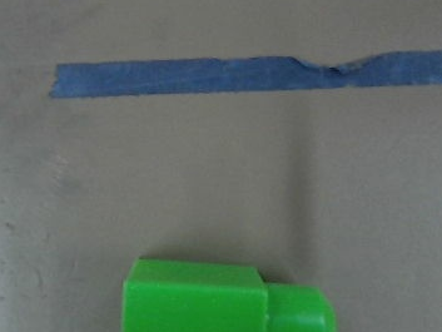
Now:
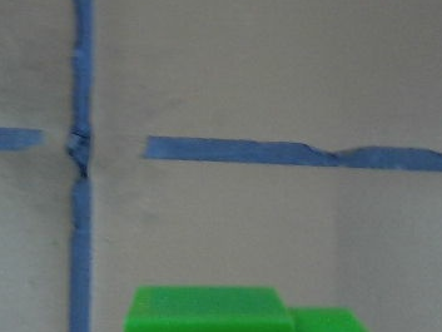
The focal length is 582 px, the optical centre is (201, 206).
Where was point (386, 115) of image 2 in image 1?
[409, 5]
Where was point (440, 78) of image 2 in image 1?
out of view
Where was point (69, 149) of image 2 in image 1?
out of view
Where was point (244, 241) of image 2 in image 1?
[214, 210]
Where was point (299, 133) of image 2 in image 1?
[282, 41]
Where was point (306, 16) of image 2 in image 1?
out of view
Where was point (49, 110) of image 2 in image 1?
out of view
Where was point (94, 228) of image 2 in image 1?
out of view
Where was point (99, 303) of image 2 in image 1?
[6, 321]
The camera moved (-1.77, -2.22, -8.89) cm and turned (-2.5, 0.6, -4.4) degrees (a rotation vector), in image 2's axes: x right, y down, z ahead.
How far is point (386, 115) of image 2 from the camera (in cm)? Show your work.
Match in image 1: (409, 5)
Lens distortion: small
With the camera's turn undone = (409, 5) rotated by (2.5, -0.6, 4.4) degrees = (421, -6)
Parallax in y = -6 - 115 = -121 px
Pixels from centre = -6 - 206 = -212 px
Depth = (focal length * move down - pixels from centre * move ahead) / parallax = (582 * (-2.22) - (-212) * (-8.89)) / (-121) = (-1292.04 - 1884.68) / (-121) = -3176.72 / (-121) = 26.3 cm
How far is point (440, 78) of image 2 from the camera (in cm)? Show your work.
Match in image 1: out of view, so can't triangulate
Depth by eye: about 25.9 cm
